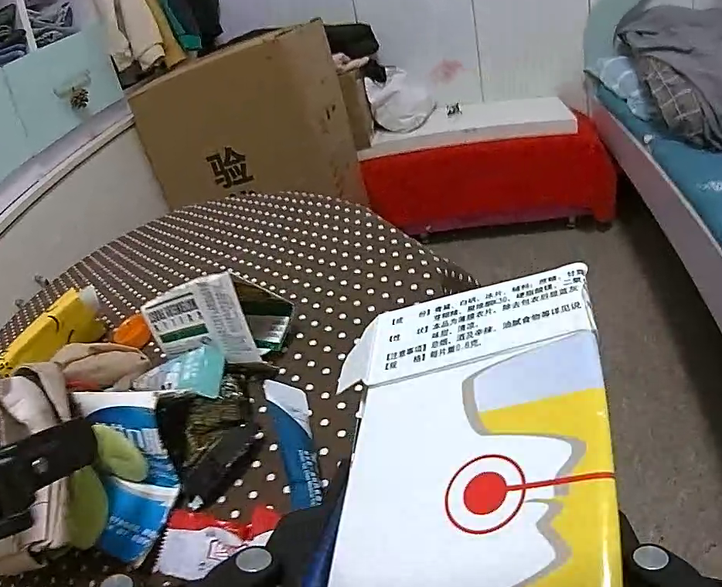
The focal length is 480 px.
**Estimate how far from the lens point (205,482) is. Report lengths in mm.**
The depth is 192 mm.

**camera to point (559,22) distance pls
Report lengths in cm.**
It's 135 cm away.

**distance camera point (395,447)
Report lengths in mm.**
Approximately 93 mm.

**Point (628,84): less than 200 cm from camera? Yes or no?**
Yes

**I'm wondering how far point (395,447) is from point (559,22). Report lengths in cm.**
Around 171 cm, point to point.

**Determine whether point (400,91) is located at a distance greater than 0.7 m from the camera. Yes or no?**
Yes

